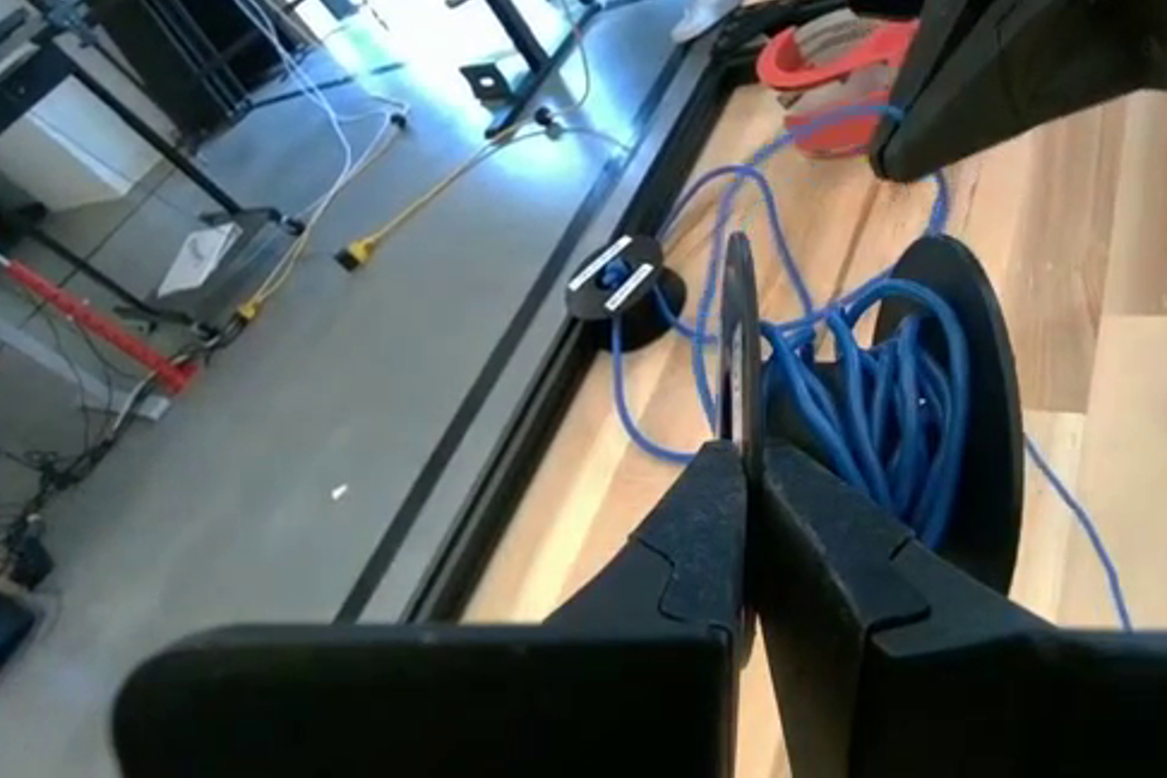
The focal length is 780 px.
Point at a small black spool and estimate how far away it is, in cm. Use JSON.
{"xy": [606, 301], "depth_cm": 46.3}
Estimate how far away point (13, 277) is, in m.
2.671
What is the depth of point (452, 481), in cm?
184.1
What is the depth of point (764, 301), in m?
0.451
